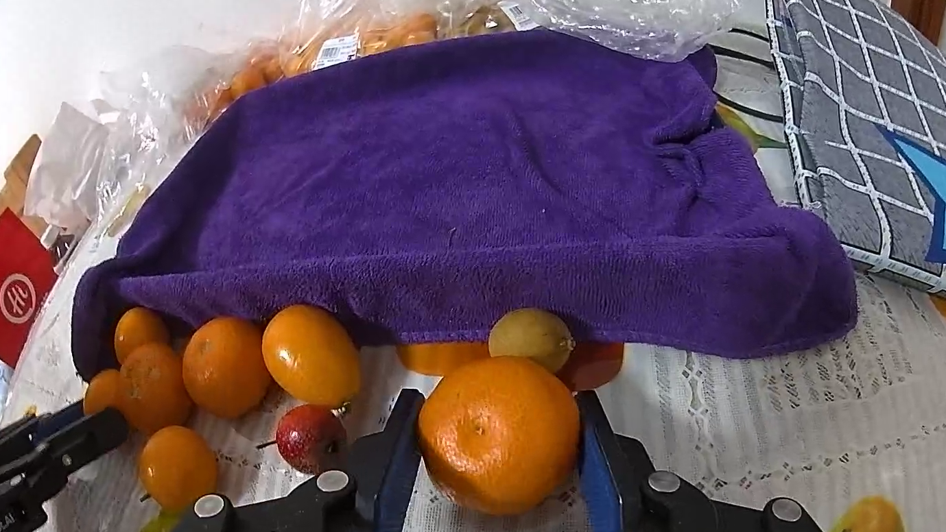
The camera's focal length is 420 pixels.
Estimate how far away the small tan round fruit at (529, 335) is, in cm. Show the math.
Actual span ~ 2.5 cm
Edge pixels: (494, 326), (573, 348)
Span in pixels = sqrt((573 - 494)**2 + (348 - 326)**2) = 82 px
Distance = focal length * actual span / span in pixels = 420 * 2.5 / 82 = 12.8 cm
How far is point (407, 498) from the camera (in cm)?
8.8
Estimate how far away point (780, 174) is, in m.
0.179
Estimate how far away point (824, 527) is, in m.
0.086
